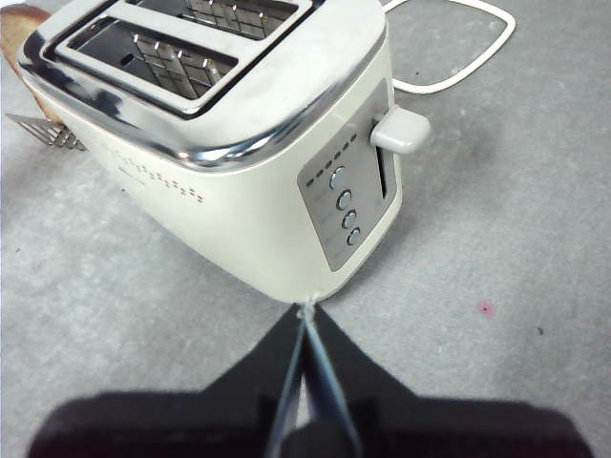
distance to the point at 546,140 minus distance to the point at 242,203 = 16.2 cm
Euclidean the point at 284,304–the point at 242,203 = 15.2 cm
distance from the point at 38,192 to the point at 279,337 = 51.7 cm
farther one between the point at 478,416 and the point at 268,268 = the point at 268,268
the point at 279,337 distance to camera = 10.4 cm
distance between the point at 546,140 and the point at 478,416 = 39.2 cm
